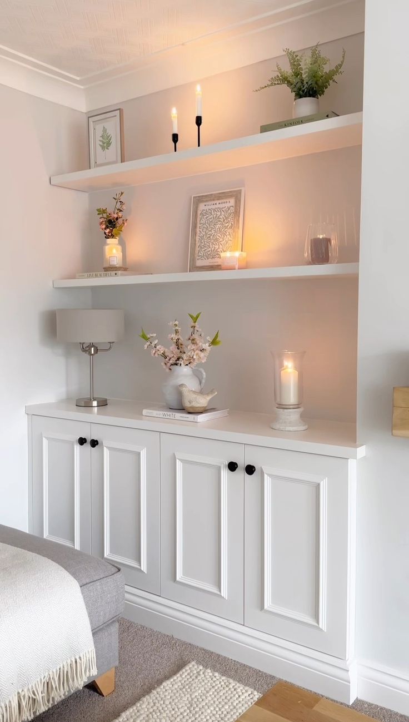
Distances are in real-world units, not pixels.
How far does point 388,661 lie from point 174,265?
1.88 metres

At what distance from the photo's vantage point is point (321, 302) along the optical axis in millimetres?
2432

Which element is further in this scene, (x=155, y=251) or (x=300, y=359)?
(x=155, y=251)

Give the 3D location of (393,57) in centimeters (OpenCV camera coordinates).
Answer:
(60, -96, 187)

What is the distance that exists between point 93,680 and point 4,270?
1.82m

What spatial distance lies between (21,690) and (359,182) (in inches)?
80.7

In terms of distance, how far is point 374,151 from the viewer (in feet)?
6.32

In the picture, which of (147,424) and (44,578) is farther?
(147,424)

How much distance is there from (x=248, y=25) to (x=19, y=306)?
163cm

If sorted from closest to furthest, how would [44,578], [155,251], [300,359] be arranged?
[44,578] < [300,359] < [155,251]

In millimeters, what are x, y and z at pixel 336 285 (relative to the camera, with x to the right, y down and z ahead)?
(531, -303, 2389)

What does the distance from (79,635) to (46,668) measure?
5.4 inches

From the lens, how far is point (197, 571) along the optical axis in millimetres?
2352

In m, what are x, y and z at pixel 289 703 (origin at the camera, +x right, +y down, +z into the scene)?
(0.19, 0.77, 1.34)

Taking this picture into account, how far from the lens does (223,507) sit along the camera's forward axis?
225 cm

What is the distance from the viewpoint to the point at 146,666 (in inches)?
86.3

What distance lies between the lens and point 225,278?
239 cm

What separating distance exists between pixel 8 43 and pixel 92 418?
1678mm

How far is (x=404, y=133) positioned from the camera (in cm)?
187

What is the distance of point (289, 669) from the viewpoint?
6.86 ft

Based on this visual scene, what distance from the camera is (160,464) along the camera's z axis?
245 cm

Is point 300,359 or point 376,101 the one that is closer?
point 376,101

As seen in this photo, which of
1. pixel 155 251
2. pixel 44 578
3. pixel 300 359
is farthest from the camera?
pixel 155 251
